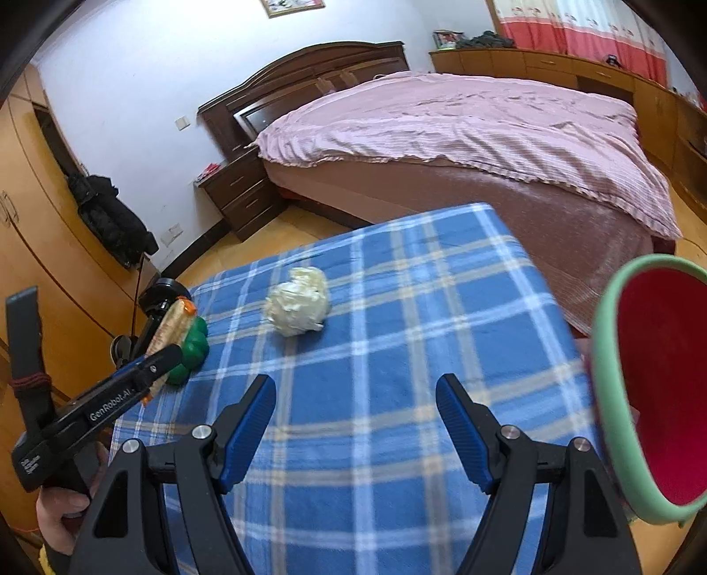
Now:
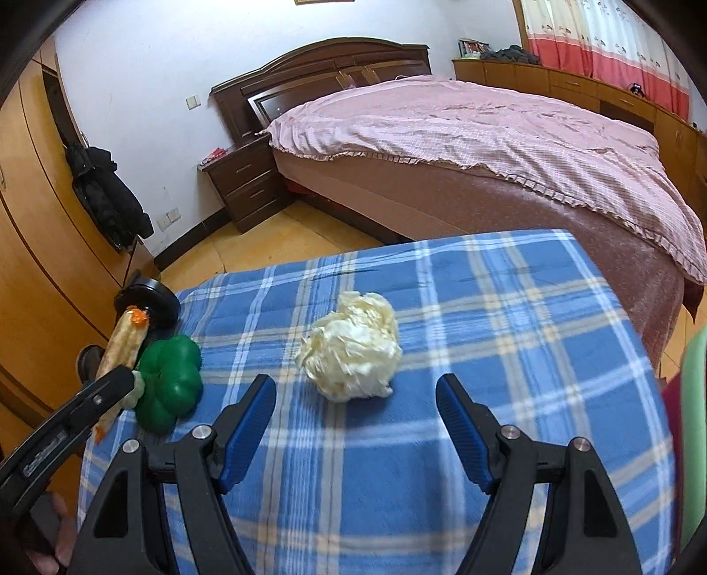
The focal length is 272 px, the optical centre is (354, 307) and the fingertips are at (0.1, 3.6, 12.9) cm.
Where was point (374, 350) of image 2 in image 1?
[302, 296]
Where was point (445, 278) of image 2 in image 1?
[371, 253]
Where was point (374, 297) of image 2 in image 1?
[310, 268]
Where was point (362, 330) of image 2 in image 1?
[295, 285]
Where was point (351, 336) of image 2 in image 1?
[287, 289]
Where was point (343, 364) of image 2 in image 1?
[284, 306]
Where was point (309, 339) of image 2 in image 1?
[270, 299]
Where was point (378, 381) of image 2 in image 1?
[309, 318]
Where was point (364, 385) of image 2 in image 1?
[300, 320]
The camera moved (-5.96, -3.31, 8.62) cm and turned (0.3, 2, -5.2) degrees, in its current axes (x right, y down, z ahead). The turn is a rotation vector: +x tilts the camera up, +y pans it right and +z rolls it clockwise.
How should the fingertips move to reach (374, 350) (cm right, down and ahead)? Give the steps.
In image 1: (302, 296)
Lens distortion: small
With the camera's turn undone = (302, 296) rotated by (-0.3, -2, 5.2) degrees = (293, 292)
Disparity in x = 293 - 374 = -81 px
Pixels from centre = 293 - 354 = -61 px
Depth = (focal length × move right - pixels from centre × move ahead) / disparity = (272 × (-5.96) - (-61) × 8.62) / (-81) = (-1621.12 - (-525.82)) / (-81) = -1095.3 / (-81) = 13.5 cm
Right of the camera = (x - centre x) × depth / focal length = (374 - 354) × 13.5 / 272 = 1.0 cm
Down from the camera = (y - centre y) × depth / focal length = (350 - 307) × 13.5 / 272 = 2.1 cm
Offset = (right, down, depth) - fingertips = (1.0, 2.1, 13.5) - (0.1, 3.6, 12.9) = (0.9, -1.5, 0.6) cm
Between the fingers? maybe
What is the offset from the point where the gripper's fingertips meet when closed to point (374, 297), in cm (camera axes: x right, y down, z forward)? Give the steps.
In image 1: (310, 268)
Lens distortion: small
With the camera's turn undone = (310, 268) rotated by (-0.3, -2, 5.2) degrees = (304, 265)
Disparity in x = 304 - 374 = -70 px
Pixels from centre = 304 - 354 = -50 px
Depth = (focal length × move right - pixels from centre × move ahead) / disparity = (272 × (-5.96) - (-50) × 8.62) / (-70) = (-1621.12 - (-431)) / (-70) = -1190.12 / (-70) = 17.0 cm
Right of the camera = (x - centre x) × depth / focal length = (374 - 354) × 17.0 / 272 = 1.2 cm
Down from the camera = (y - centre y) × depth / focal length = (297 - 307) × 17.0 / 272 = -0.6 cm
Offset = (right, down, depth) - fingertips = (1.2, -0.6, 17.0) - (0.1, 3.6, 12.9) = (1.1, -4.2, 4.1) cm
Between the fingers? no
